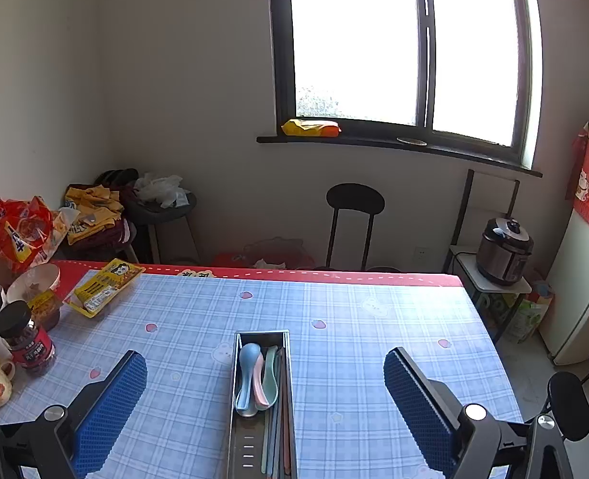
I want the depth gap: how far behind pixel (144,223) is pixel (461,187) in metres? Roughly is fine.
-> 0.2 meters
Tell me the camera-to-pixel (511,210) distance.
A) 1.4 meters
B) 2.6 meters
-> A)
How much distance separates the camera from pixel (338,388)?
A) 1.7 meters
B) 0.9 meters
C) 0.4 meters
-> C)
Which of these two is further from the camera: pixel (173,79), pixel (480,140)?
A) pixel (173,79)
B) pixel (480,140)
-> B)
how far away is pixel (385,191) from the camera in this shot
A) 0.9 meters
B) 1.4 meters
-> B)
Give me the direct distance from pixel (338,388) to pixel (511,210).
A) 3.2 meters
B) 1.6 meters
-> B)
